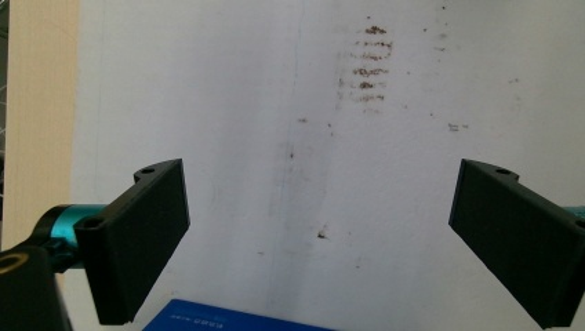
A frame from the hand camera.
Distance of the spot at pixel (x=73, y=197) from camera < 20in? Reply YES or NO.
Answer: YES
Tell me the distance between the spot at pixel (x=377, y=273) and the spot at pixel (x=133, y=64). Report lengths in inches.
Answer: That's roughly 11.4in.
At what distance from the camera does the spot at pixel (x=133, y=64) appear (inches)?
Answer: 10.6in from the camera.
